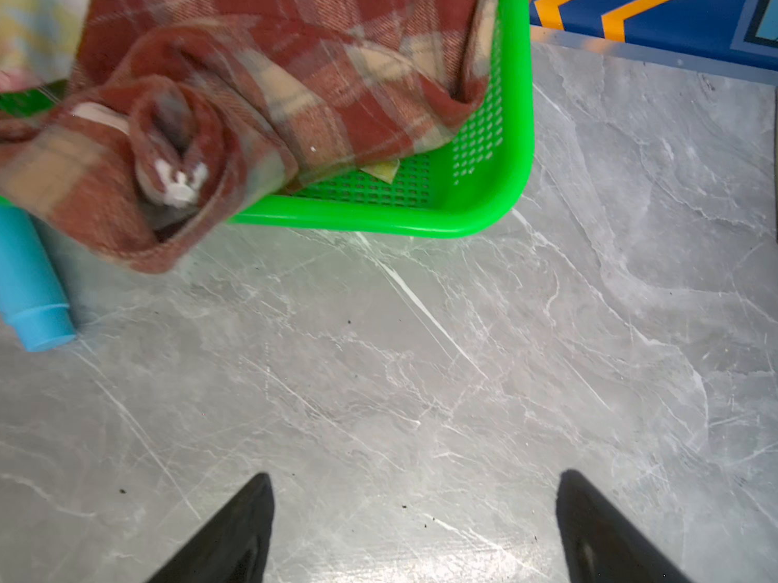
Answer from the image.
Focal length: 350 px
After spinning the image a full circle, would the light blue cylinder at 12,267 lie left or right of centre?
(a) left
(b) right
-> (a) left
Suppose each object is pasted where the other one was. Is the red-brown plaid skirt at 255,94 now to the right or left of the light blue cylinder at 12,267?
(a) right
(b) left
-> (b) left
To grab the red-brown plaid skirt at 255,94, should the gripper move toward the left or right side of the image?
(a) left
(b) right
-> (a) left
